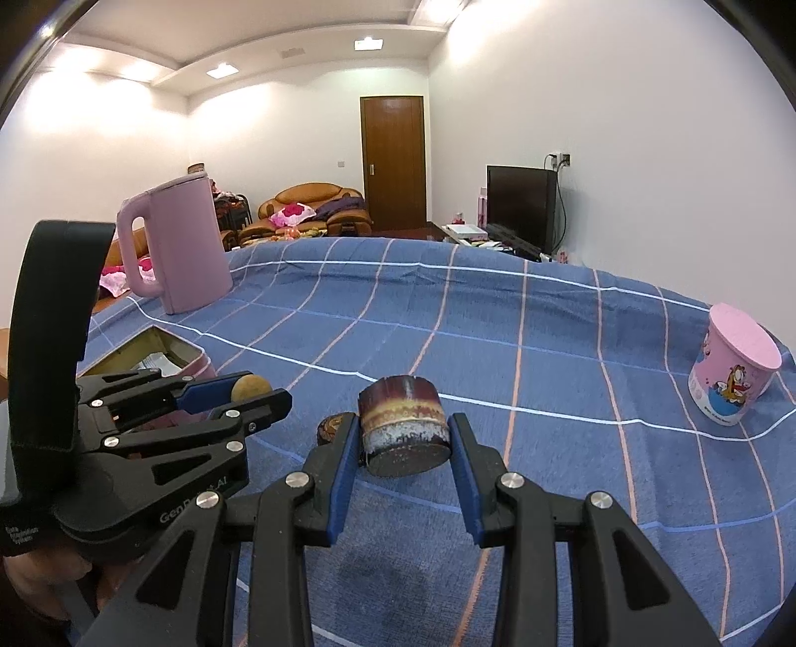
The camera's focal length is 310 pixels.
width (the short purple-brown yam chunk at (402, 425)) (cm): 3.2
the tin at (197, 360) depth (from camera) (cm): 20.1
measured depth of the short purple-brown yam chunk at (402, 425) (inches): 4.0
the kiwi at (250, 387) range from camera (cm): 15.9
